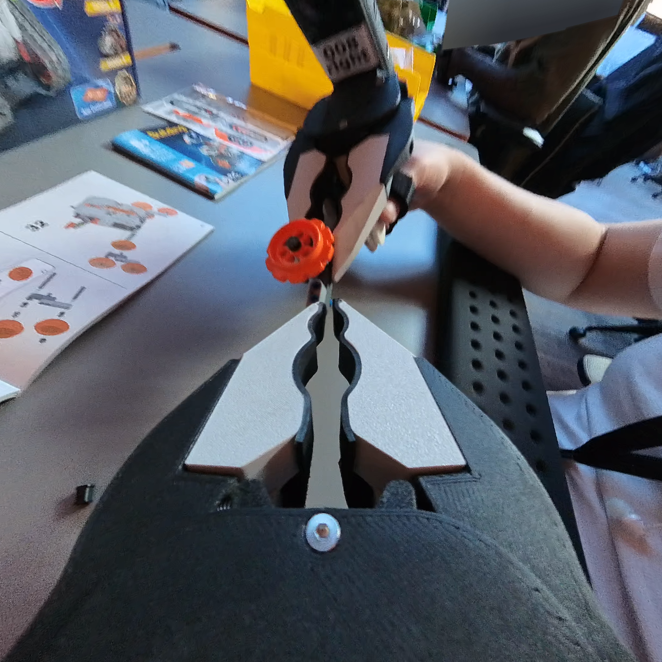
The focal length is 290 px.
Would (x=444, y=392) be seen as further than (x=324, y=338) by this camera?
No

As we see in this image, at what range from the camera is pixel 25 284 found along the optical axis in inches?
7.49

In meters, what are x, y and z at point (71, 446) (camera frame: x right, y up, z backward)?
(-0.138, -0.061, -0.155)

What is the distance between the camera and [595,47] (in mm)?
658

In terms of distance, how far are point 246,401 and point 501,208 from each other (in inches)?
11.98

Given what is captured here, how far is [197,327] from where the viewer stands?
21.3cm

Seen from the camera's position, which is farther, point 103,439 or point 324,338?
point 324,338

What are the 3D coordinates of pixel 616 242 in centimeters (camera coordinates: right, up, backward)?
(27.8, 8.6, -28.2)

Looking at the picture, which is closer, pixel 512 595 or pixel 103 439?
pixel 512 595

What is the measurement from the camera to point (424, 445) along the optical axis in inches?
2.70

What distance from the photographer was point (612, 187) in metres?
3.32

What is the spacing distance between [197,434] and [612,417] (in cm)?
30.9

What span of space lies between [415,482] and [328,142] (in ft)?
0.73

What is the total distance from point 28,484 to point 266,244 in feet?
0.75

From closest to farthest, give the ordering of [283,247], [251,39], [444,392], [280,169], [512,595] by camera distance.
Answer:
[512,595] → [444,392] → [283,247] → [280,169] → [251,39]

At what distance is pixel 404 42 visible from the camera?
0.53 metres

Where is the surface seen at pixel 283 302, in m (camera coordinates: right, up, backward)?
(-0.041, 0.024, -0.248)

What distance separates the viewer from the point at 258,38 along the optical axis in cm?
44.4

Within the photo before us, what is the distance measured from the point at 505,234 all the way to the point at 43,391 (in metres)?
0.38

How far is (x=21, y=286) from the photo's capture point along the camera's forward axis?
18.8 cm

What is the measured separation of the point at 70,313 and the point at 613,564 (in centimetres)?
37.8

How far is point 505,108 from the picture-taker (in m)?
0.80

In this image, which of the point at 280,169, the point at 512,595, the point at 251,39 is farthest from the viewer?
the point at 251,39
